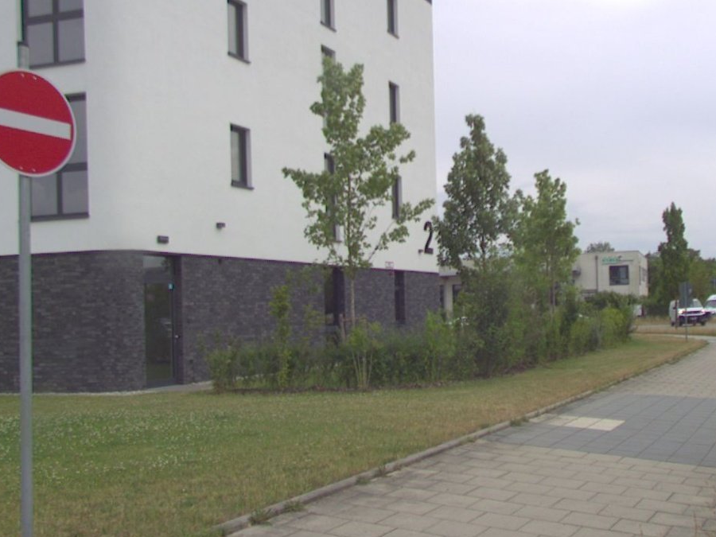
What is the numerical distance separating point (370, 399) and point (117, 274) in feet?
22.5

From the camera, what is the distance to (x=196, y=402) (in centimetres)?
1398

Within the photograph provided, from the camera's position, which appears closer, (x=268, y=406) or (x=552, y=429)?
(x=552, y=429)

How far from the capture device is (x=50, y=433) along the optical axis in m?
10.2

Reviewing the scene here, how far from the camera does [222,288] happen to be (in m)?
19.3

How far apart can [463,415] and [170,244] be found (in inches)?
382

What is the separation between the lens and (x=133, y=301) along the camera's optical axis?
661 inches

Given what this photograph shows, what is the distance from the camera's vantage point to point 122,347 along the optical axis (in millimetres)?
16600

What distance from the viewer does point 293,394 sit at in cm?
1386

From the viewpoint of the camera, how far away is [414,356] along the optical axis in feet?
46.7

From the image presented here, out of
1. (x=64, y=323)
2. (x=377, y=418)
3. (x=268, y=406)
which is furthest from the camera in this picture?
(x=64, y=323)

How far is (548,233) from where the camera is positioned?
90.7 ft

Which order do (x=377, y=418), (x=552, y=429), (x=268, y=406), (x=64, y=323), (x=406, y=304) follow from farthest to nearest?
1. (x=406, y=304)
2. (x=64, y=323)
3. (x=268, y=406)
4. (x=377, y=418)
5. (x=552, y=429)

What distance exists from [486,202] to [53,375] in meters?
11.5

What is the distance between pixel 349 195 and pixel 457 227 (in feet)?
21.9

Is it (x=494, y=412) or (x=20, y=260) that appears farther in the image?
(x=20, y=260)

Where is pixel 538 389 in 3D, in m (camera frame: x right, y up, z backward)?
(3.13, -2.03, -13.45)

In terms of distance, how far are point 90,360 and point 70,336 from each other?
0.70 metres

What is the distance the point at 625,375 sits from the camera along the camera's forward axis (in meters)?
16.2

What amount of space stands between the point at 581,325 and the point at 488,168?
5773 mm

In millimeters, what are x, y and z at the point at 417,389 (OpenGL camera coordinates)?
(1049, -2059, -13753)

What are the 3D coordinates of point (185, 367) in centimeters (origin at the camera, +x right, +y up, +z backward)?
(-385, -217, -1809)

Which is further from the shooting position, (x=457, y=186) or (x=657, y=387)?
(x=457, y=186)
